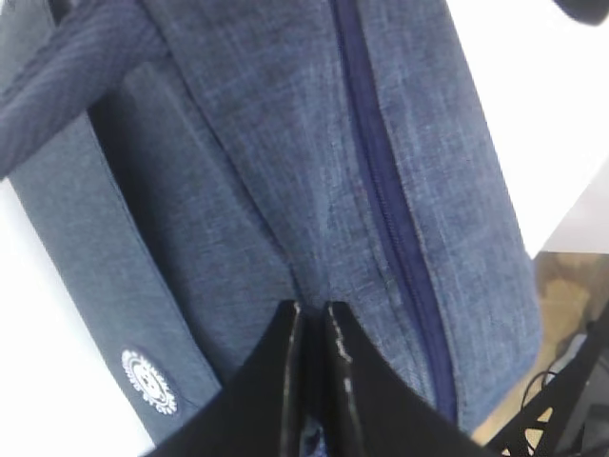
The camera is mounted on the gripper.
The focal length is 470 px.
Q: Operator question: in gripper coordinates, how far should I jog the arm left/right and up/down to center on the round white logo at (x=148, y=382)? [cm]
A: Left: 6.5 centimeters; down: 5.7 centimeters
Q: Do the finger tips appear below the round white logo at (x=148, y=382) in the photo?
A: No
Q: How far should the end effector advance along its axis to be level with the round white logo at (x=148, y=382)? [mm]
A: 49 millimeters
